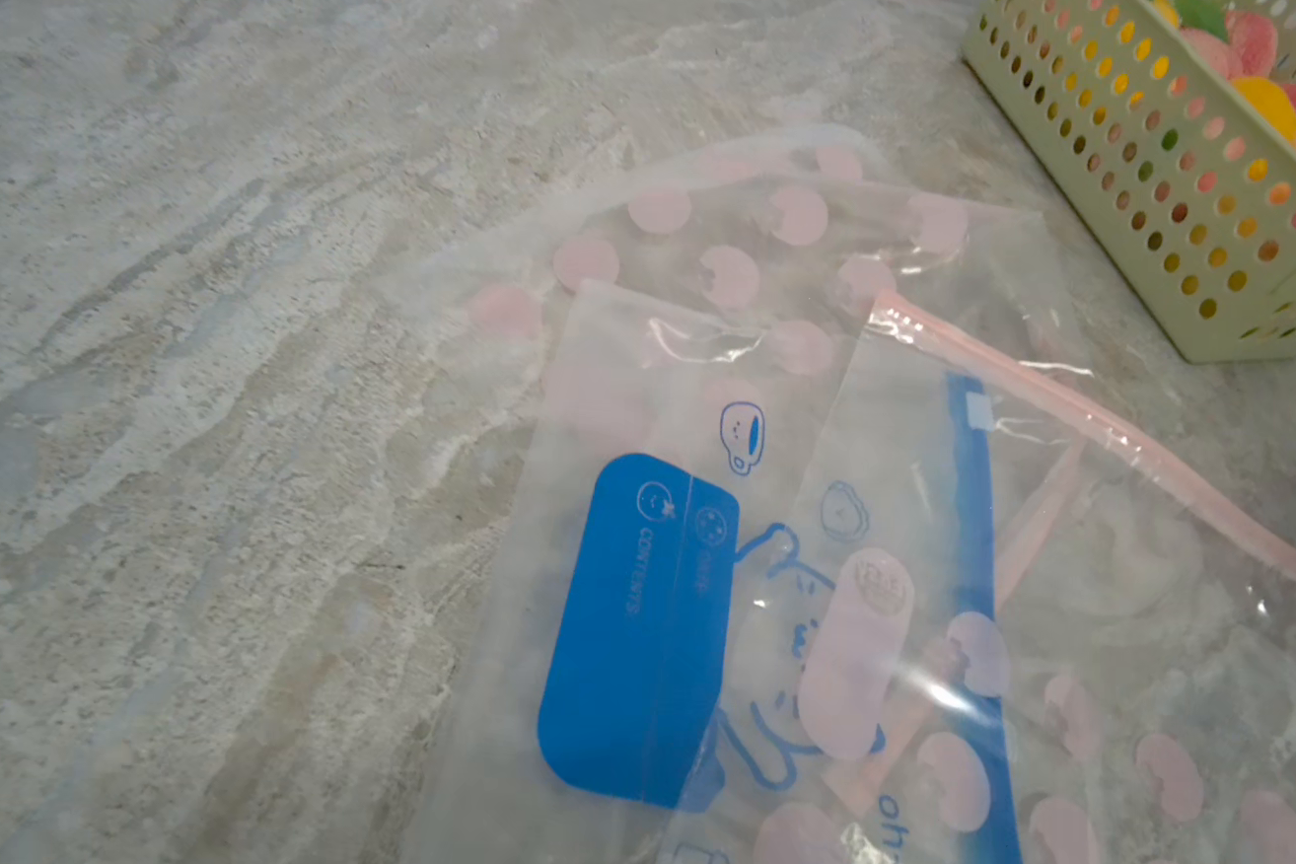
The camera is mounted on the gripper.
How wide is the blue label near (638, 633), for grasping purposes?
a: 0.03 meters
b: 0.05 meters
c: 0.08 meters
b
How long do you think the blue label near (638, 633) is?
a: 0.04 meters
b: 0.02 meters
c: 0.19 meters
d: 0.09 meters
d
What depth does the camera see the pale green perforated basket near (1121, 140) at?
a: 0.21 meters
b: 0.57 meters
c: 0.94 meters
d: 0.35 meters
d
